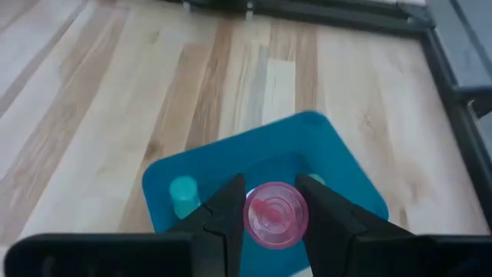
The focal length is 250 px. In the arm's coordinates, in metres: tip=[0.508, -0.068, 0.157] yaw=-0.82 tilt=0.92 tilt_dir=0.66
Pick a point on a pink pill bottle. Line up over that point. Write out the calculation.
Pink pill bottle: pixel (274, 214)
Going straight down, the gripper lands at: (237, 243)
Offset right in the picture ≈ -0.004 m
Offset up in the picture ≈ -0.019 m, after correcting for the viewing angle (in raw pixels, the point is above the landing spot)
Picture right, in the arm's axes = (cos(yaw), sin(yaw)) = (cos(-0.82), sin(-0.82)) = (0.682, -0.731)
Picture up, in the arm's axes = (-sin(yaw), cos(yaw)) = (0.731, 0.682)
Move = offset right × picture right + offset up × picture up = -0.004 × (0.682, -0.731) + (-0.019) × (0.731, 0.682) = (-0.017, -0.010) m
New position = tip + move = (0.508, -0.068) + (-0.017, -0.010) = (0.491, -0.078) m
Length of the move = √((-0.017)² + (-0.010)²) = 0.01972 m
Already lined up (within 0.02 m)? 0.01972 < 0.02, so yes
